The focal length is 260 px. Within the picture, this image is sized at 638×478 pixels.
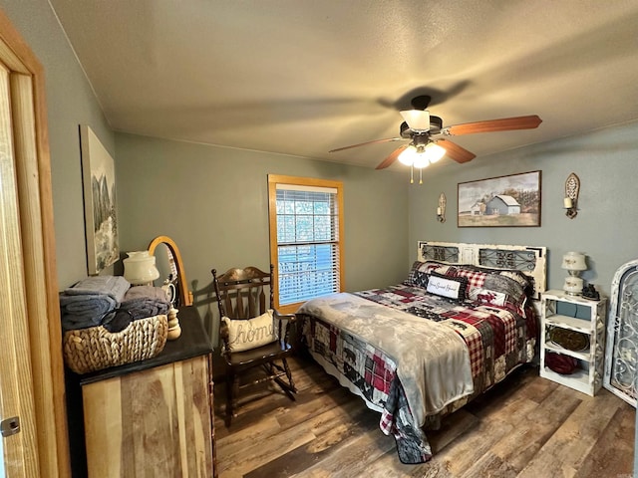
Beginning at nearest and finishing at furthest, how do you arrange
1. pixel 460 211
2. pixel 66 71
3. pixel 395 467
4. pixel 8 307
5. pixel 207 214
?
pixel 8 307 < pixel 66 71 < pixel 395 467 < pixel 207 214 < pixel 460 211

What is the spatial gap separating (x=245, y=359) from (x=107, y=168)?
168 cm

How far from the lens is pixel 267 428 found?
1.91 m

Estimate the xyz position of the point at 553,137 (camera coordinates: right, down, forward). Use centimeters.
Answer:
(228, -98, 254)

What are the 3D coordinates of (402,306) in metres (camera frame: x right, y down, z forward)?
(0.85, 0.68, 2.65)

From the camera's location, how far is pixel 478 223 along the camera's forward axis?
320cm

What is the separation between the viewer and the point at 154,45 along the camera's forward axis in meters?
1.19

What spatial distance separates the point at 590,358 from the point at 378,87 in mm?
2765

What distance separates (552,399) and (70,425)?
3162mm

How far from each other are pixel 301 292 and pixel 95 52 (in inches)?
105

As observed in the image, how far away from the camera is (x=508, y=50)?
125 cm

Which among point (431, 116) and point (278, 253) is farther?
point (278, 253)

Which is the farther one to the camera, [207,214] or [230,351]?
[207,214]

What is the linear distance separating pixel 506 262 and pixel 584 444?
67.4 inches

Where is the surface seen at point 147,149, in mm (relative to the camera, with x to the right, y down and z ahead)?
(-1512, -784, 2293)

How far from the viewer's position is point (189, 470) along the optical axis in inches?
40.7

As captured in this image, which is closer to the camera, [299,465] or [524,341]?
[299,465]

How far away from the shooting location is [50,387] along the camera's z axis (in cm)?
77

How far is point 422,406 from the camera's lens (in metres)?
1.62

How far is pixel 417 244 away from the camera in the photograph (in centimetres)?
399

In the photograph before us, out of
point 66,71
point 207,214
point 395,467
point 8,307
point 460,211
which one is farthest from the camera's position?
point 460,211

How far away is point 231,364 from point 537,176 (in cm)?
343

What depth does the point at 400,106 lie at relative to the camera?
181 cm
